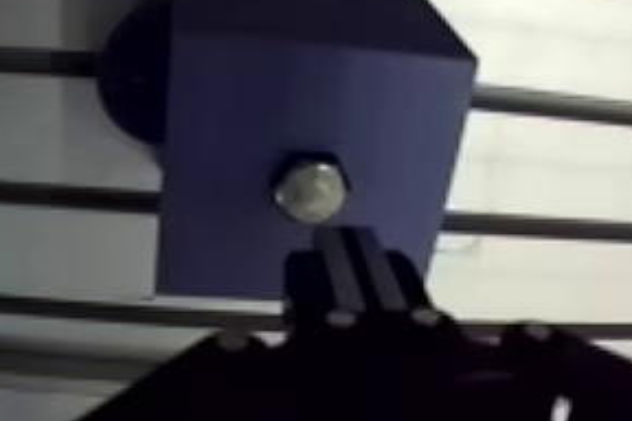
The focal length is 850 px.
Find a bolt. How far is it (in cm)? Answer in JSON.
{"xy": [308, 191], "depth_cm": 20.6}
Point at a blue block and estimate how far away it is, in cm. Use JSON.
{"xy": [246, 88], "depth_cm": 19.7}
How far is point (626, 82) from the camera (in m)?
0.269
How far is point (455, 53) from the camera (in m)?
0.197
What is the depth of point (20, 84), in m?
0.272
